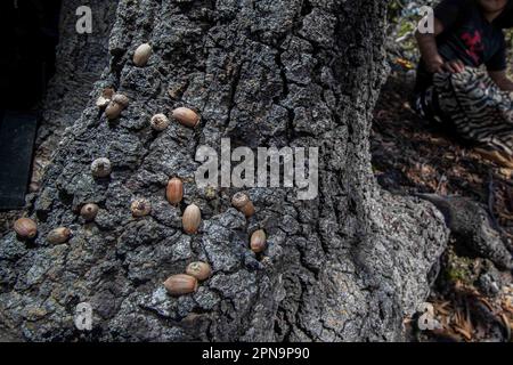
Prompt: How far away from the viewer does pixel (344, 179) sit? Report lengths in mm. Number only.
Response: 732

Prompt: What's nearer the camera in this picture, the acorn at (180, 284) or pixel (100, 17)?
Response: acorn at (180, 284)

Prompt: Is pixel (277, 221) less than 1000 millimeters out from the lens?
Response: Yes.

Prompt: What's the distance from my viewpoint to pixel (123, 168)? Report lengths in mm. Number only.
Response: 677

Prompt: Pixel (344, 179) is how far from the acorn at (180, 284)? Report lengths in mm. Number only.
Response: 211

Prompt: What's the straight distance from pixel (100, 17) over to pixel (123, 168)? Report lengths in mm. Number only.
Response: 227

